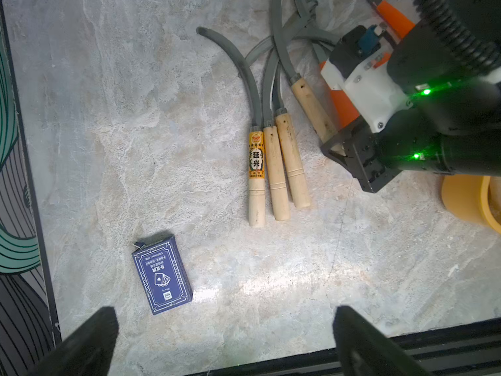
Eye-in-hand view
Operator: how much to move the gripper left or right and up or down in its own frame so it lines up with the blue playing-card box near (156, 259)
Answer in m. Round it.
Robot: left 0.10 / down 0.14
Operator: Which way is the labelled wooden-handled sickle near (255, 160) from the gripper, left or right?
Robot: right
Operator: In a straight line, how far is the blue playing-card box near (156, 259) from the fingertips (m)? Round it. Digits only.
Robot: 0.25
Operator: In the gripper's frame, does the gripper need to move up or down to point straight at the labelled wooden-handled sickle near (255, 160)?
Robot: down
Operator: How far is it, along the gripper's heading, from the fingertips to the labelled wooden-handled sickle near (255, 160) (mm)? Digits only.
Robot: 236
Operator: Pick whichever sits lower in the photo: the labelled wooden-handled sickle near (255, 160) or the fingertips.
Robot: the fingertips
